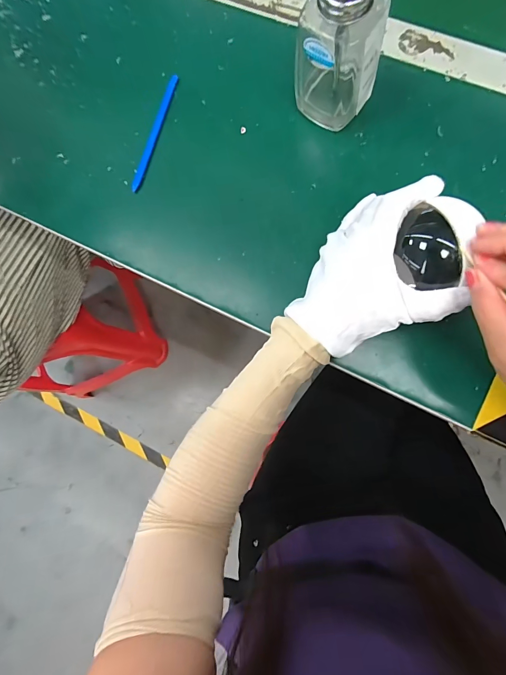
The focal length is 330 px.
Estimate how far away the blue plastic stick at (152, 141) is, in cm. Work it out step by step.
Opposite edges: (176, 74), (133, 193)
Physical span ≈ 13.0 cm
Apparent span = sqrt((176 - 133)^2 + (193 - 74)^2) = 127 px
Depth = focal length * physical span / apparent span = 330 * 13.0 / 127 = 33.8 cm
